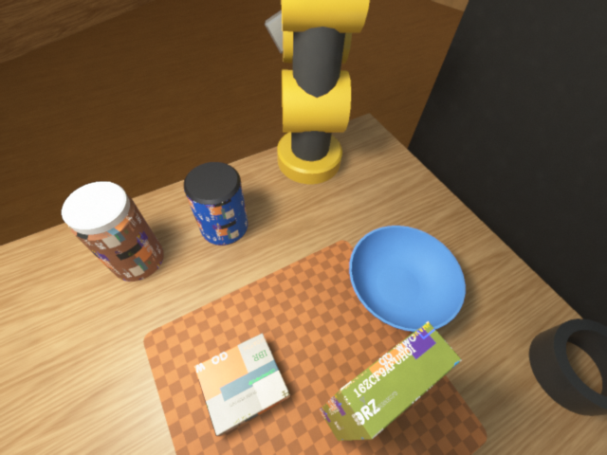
1. Estimate depth: the point at (x=458, y=308). Give it in centimetres. Round it.
41 centimetres
2. What's the z-distance of the bowl at (x=407, y=278) from the camera in centimetres? Round it.
48 centimetres
3. Camera distance of the jar at (x=114, y=230) in centimetres? Round it.
37 centimetres
4. How far does the camera sit from the box at (x=389, y=386) in centimetres? Round it.
24 centimetres
5. camera to the point at (x=124, y=206) distance pls
Give it in centimetres. Round it.
37 centimetres
